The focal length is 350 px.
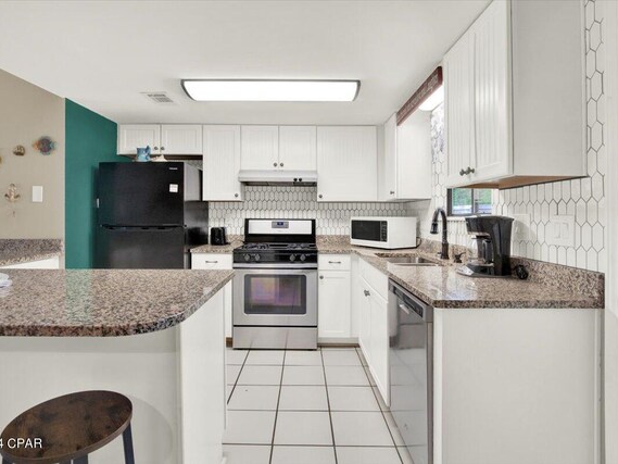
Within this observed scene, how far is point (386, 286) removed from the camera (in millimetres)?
2185

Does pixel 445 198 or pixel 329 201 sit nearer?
pixel 445 198

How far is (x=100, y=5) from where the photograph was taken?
169 centimetres

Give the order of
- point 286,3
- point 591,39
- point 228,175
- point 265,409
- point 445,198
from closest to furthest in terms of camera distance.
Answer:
point 591,39 < point 286,3 < point 265,409 < point 445,198 < point 228,175

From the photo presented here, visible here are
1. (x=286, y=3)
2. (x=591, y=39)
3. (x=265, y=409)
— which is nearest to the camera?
(x=591, y=39)

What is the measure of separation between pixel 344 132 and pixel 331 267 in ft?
4.63

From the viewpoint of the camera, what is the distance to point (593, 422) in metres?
1.34

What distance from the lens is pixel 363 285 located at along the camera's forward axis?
9.89 ft

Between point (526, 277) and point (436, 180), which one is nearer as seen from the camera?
point (526, 277)

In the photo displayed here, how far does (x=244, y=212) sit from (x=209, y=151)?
2.47 ft

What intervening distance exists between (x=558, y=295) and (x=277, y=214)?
2875 mm

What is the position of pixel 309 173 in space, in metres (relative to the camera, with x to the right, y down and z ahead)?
(0.00, -0.60, 3.56)

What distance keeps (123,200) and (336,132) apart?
84.7 inches

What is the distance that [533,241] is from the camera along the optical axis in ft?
5.74

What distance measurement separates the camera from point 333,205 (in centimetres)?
391

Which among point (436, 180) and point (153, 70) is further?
point (436, 180)

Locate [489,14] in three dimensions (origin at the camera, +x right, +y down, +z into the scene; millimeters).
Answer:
(817, -984, 1584)

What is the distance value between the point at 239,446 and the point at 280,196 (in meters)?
2.55

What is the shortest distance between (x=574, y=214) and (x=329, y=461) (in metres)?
1.63

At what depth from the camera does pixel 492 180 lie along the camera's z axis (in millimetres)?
1705

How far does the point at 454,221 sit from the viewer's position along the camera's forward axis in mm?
2633

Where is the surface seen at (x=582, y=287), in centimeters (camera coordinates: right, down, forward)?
(111, 22, 142)

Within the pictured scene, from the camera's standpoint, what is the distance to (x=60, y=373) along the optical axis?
1.12 metres
